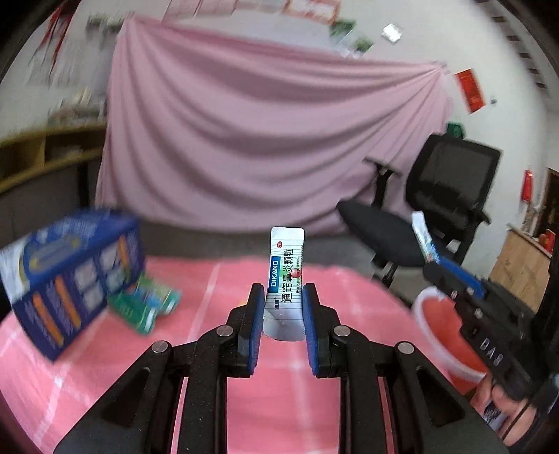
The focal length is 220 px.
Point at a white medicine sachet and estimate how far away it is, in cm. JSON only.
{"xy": [287, 258], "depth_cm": 13.7}
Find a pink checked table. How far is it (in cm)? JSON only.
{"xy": [280, 402], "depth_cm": 14.3}
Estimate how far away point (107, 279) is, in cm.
16.4
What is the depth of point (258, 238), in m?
1.180
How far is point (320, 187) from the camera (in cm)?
101.7
